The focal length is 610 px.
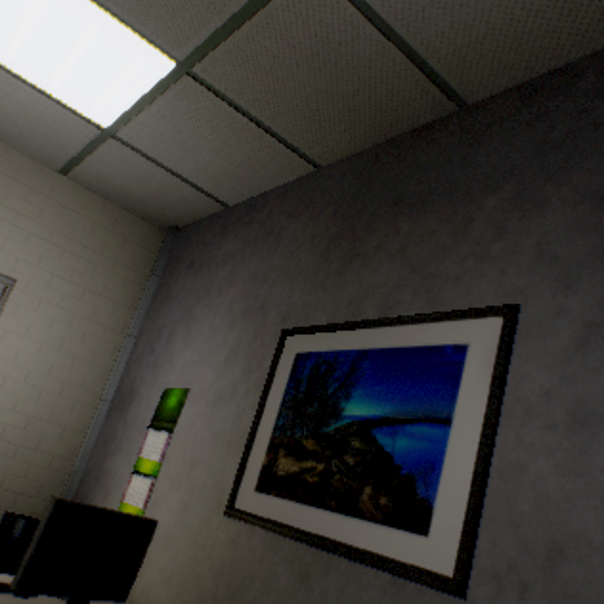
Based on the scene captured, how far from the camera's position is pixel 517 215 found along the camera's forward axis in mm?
2145

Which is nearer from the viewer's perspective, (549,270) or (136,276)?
(549,270)

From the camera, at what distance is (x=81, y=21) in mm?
2891

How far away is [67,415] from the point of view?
14.5 ft

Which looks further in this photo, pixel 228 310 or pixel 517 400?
pixel 228 310

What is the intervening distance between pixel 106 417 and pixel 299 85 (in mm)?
2708

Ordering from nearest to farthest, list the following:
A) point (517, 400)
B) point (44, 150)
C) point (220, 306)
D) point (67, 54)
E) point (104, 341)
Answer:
point (517, 400)
point (67, 54)
point (220, 306)
point (44, 150)
point (104, 341)

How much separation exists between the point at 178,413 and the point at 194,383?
7.5 inches

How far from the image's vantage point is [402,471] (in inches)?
79.9

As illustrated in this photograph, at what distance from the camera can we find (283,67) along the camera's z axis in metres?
2.77

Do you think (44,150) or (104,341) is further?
(104,341)

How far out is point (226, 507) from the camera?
268 centimetres

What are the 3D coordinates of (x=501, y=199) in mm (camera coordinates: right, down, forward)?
(735, -372, 2235)

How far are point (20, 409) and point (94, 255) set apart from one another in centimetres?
123

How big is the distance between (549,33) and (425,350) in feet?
3.99

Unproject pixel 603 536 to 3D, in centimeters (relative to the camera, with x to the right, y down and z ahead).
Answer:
(74, 58, 147)

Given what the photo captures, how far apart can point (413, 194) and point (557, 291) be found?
951 mm

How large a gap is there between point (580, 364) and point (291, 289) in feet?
5.43

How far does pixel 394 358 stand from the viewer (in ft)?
7.53

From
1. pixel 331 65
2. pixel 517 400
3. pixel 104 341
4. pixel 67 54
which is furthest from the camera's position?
pixel 104 341

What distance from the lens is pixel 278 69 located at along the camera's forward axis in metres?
2.79

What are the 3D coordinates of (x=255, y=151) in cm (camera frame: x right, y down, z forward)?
(-26, -84, 349)

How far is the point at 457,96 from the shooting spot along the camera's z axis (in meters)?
2.63
